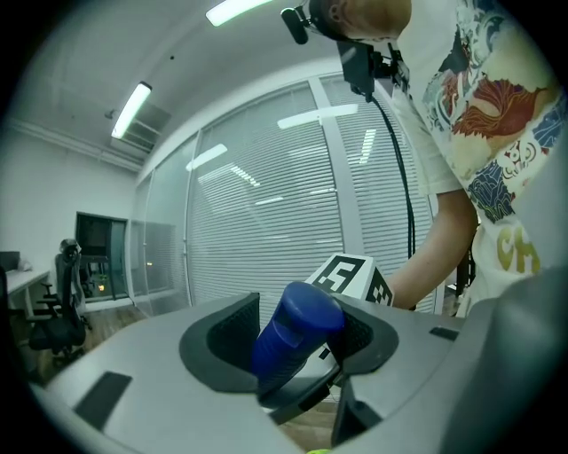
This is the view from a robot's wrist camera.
From where the picture was taken, the spot at 347,161 is about 0.741 metres away.
Of the spot at 290,133 and the spot at 220,201, the more distant from the viewpoint is the spot at 220,201.
The photo places the spot at 199,255 at a depth of 1.076 metres.
Between the spot at 293,152 and the spot at 387,274, the object deeper in the scene is the spot at 293,152.
